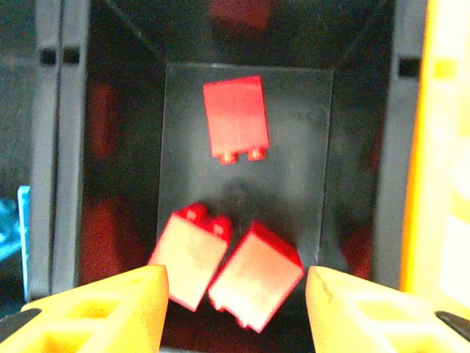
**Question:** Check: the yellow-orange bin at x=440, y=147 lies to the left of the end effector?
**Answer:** No

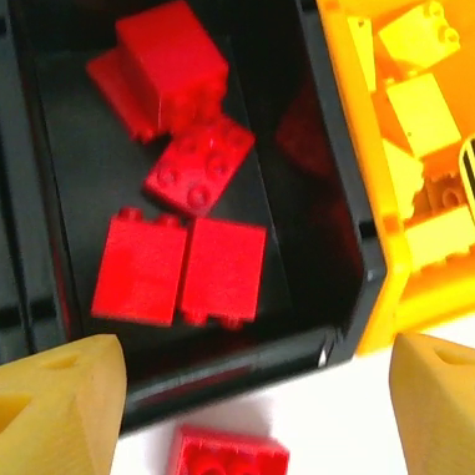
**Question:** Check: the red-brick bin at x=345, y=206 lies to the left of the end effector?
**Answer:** No

